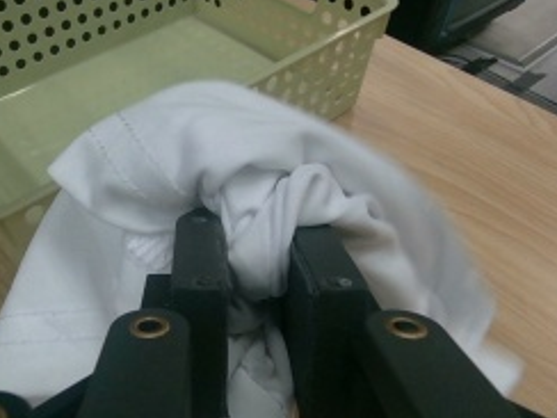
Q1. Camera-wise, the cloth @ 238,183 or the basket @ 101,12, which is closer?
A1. the cloth

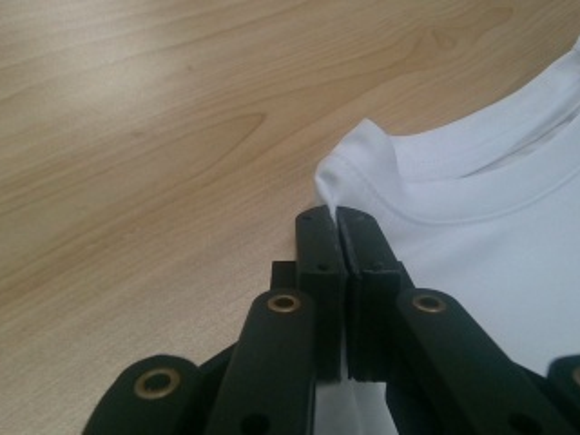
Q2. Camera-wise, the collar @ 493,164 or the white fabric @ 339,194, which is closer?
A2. the white fabric

